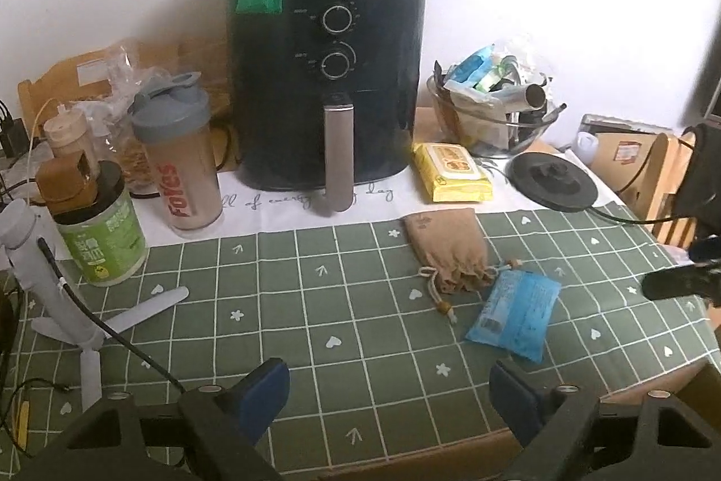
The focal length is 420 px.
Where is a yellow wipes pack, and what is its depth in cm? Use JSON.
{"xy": [453, 172], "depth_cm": 56.5}
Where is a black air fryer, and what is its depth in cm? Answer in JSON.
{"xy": [327, 85], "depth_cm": 44.5}
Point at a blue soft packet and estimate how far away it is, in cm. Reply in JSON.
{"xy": [513, 313], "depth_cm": 43.2}
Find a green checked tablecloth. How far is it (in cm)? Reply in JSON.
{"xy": [303, 312], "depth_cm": 43.1}
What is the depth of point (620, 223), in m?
0.593
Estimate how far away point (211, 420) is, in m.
0.081
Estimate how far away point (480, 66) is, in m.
0.552
